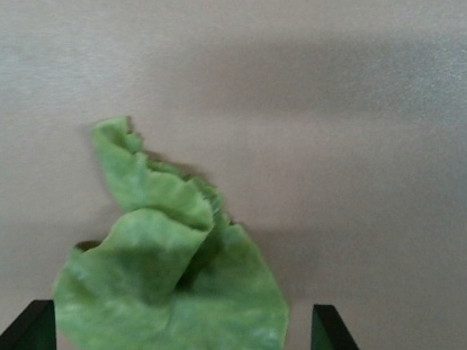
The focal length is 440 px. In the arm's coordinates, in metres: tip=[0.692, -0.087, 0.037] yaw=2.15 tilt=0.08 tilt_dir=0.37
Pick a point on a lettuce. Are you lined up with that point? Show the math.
Lettuce: at (168, 280)
Going straight down, the gripper lands at: (190, 280)
Error right in the picture ≈ -0.010 m
Error up in the picture ≈ 0.003 m
Picture right, in the arm's axes = (cos(yaw), sin(yaw)) = (cos(2.15), sin(2.15)) = (-0.547, 0.837)
Picture up, in the arm's axes = (-sin(yaw), cos(yaw)) = (-0.837, -0.547)
Move = error right × picture right + error up × picture up = -0.010 × (-0.547, 0.837) + 0.003 × (-0.837, -0.547) = (0.003, -0.010) m
New position = tip + move = (0.692, -0.087) + (0.003, -0.010) = (0.695, -0.097) m
Length of the move = √(0.003² + (-0.010)²) = 0.010 m
Lined up (within 0.02 m)? 0.010 < 0.02, so yes
